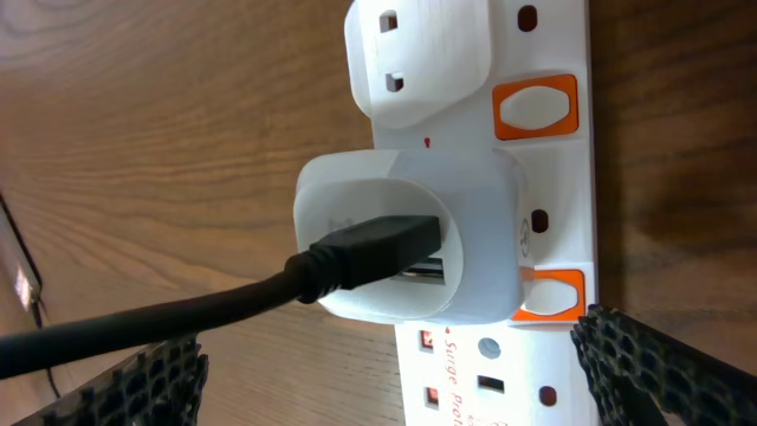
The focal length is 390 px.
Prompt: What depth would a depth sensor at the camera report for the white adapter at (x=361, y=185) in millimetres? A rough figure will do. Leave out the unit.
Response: 99

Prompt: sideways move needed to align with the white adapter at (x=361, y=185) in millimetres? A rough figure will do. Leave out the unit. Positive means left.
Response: +3

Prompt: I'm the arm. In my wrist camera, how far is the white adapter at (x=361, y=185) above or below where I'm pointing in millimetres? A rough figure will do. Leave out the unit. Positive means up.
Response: +36

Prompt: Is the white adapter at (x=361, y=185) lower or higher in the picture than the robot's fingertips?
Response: higher

